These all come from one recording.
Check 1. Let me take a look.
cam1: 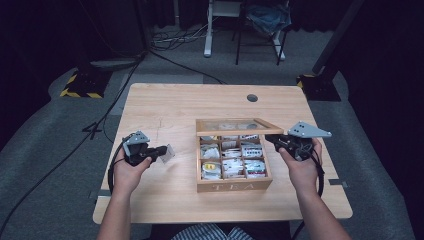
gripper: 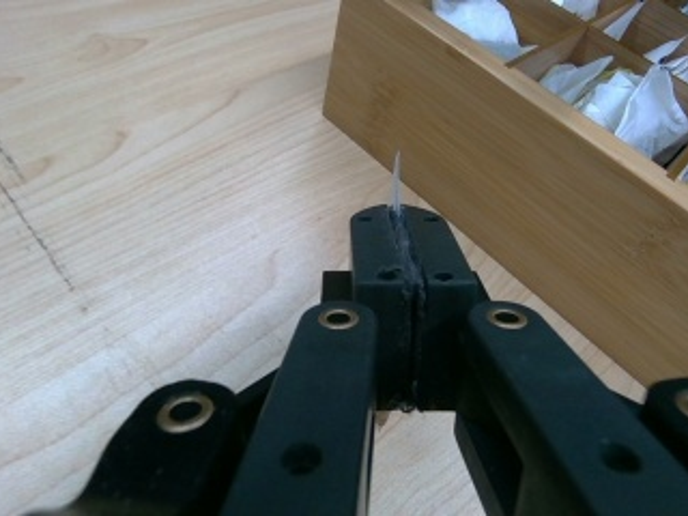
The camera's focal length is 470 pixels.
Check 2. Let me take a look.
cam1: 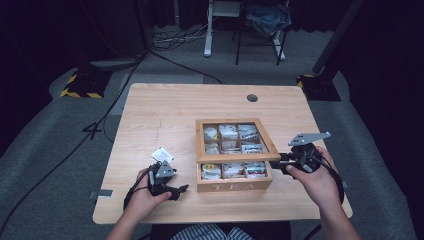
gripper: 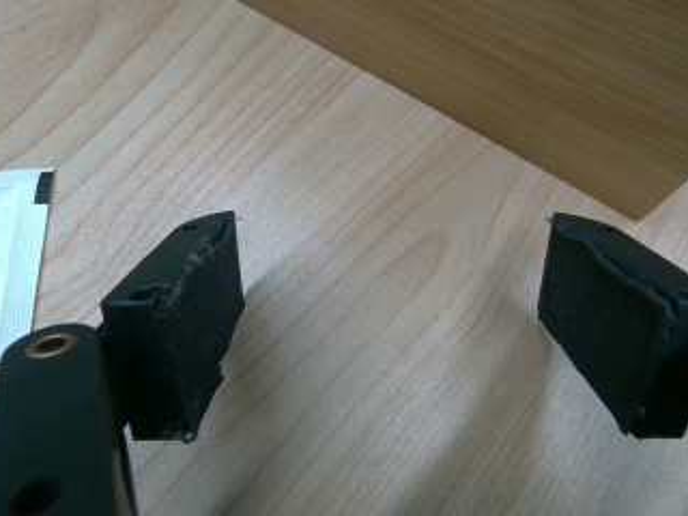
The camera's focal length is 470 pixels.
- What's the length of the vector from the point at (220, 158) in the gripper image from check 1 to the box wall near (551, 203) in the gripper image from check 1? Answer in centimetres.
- 14.8cm
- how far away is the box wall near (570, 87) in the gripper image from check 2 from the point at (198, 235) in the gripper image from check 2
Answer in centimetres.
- 8.4cm
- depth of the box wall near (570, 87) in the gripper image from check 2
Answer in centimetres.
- 10.0cm
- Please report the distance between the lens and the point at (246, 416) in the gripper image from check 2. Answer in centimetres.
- 9.5cm
